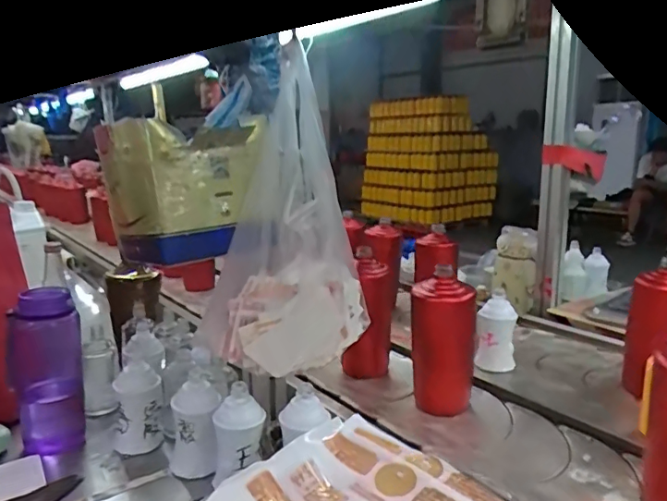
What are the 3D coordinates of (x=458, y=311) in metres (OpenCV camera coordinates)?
(0.161, 0.078, 0.666)

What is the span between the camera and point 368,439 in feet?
1.848

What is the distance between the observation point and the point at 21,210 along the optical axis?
1158 millimetres

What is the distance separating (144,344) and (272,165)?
37.2 cm

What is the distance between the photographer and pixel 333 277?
55.5 centimetres

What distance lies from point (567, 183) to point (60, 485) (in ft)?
3.167

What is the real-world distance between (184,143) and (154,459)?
0.388 metres

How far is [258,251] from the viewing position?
1.748ft

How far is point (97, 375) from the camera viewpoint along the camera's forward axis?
2.642 feet

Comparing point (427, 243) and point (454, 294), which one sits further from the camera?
point (427, 243)

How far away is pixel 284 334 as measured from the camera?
54.2 centimetres

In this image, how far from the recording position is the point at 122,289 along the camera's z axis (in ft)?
2.821

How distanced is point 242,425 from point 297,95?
0.351 metres

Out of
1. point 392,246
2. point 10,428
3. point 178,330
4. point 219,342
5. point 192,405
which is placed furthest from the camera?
point 392,246

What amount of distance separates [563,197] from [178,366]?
0.790 metres

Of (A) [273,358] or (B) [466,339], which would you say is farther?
(B) [466,339]

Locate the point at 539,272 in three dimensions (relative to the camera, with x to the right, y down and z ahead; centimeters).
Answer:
(42.2, 4.4, 106.0)

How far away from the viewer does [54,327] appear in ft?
2.003

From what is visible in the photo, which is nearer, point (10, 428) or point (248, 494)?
point (248, 494)

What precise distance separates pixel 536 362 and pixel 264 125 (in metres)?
0.607

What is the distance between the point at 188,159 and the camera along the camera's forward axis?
507 mm

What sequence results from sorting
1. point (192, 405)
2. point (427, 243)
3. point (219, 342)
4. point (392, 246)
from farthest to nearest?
point (392, 246) > point (427, 243) > point (192, 405) > point (219, 342)

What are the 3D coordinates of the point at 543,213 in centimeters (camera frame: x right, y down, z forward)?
(41.9, -7.3, 103.2)
